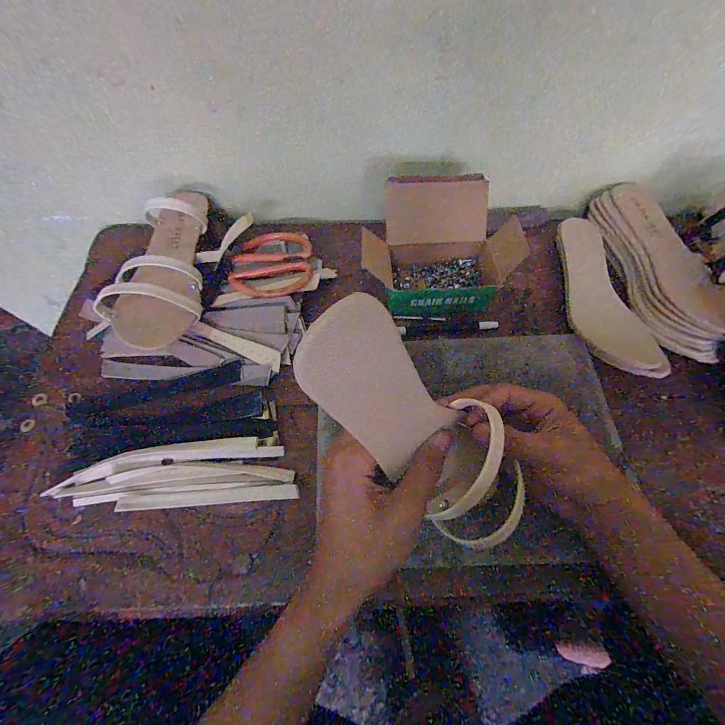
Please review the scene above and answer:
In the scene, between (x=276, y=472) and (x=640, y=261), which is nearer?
(x=276, y=472)

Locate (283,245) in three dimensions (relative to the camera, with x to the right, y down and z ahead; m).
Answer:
(-0.100, -0.149, 0.429)

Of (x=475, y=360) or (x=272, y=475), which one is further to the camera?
(x=475, y=360)

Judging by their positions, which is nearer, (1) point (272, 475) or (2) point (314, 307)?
(1) point (272, 475)

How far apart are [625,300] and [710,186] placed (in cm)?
14.2

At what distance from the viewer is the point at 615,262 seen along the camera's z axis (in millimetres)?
410

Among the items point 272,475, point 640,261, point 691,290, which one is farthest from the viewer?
point 640,261

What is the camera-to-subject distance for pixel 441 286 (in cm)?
40.9

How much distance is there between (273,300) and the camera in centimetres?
36.8

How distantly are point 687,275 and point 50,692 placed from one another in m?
0.604

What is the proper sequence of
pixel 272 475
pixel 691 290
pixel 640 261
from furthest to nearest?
pixel 640 261
pixel 691 290
pixel 272 475

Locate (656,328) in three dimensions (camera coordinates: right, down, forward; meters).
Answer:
(0.317, -0.037, 0.362)

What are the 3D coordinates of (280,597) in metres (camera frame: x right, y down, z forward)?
(-0.070, 0.200, 0.286)

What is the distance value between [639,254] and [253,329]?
455mm

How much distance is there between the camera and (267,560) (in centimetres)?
29.5

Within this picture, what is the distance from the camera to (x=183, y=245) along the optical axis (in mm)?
395

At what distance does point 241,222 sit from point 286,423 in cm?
24.0

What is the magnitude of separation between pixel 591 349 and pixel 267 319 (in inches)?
13.88

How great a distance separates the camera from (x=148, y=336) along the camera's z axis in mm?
344

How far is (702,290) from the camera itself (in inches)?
13.44

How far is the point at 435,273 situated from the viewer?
1.349 feet

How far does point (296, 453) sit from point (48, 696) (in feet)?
0.662

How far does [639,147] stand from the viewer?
1.322 feet
